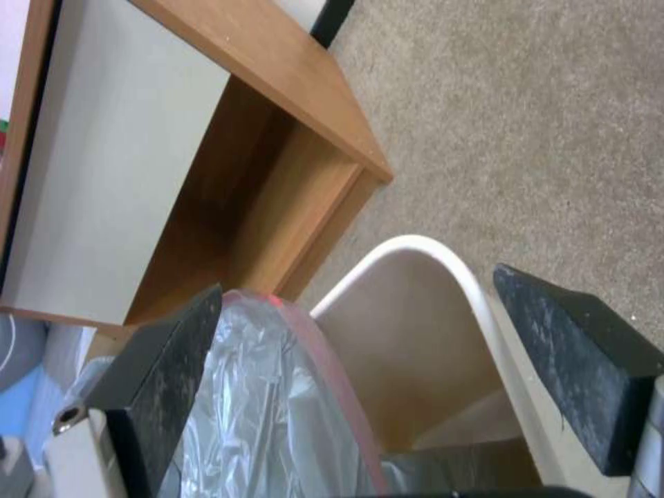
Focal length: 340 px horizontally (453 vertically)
From the camera's viewpoint, the farther of the surface at (612,323) and the surface at (53,344) is the surface at (53,344).
As the crow flies, the surface at (626,442) to the surface at (562,177) is fourteen inches.
The distance from the camera to the surface at (253,28) is eighteen inches.
Seen from the camera, the surface at (27,403) lies at a depth of one hundred fifty-one inches.
